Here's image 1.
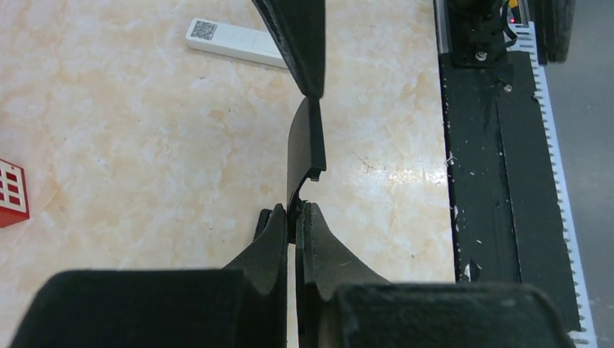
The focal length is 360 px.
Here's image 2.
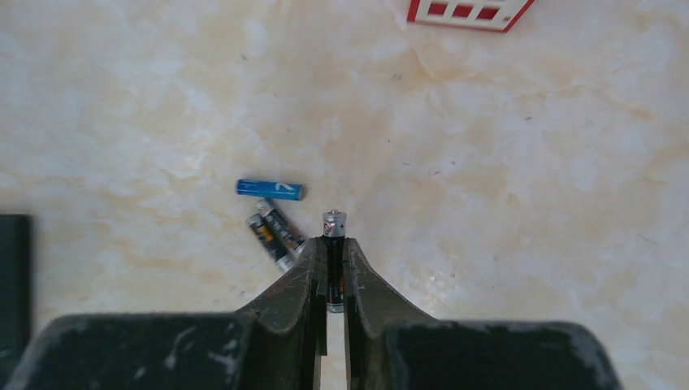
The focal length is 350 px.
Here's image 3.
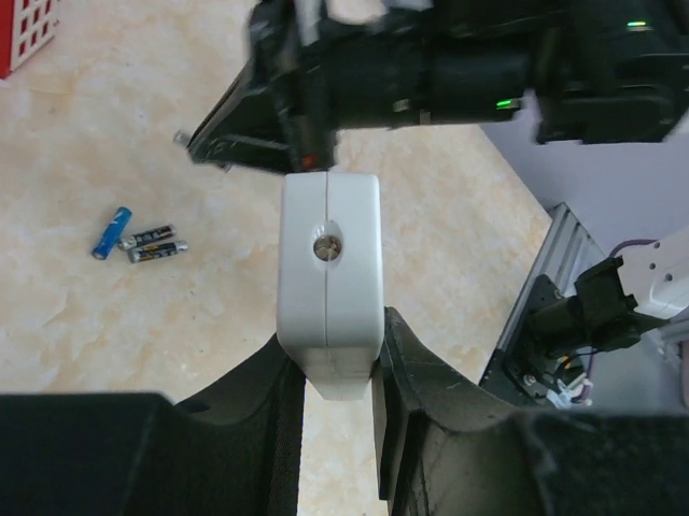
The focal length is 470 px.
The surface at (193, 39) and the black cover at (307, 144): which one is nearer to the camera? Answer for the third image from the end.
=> black cover at (307, 144)
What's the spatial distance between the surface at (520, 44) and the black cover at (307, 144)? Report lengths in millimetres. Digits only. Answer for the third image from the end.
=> 463
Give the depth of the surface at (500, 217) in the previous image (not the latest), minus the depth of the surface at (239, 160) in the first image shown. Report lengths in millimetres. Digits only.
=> -191
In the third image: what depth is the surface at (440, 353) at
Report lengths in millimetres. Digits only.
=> 488
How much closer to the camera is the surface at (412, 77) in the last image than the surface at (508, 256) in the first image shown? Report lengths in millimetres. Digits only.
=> 140
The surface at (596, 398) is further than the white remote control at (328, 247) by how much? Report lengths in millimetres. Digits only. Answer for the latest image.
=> 530
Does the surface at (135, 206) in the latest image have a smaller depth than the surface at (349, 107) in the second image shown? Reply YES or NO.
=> NO
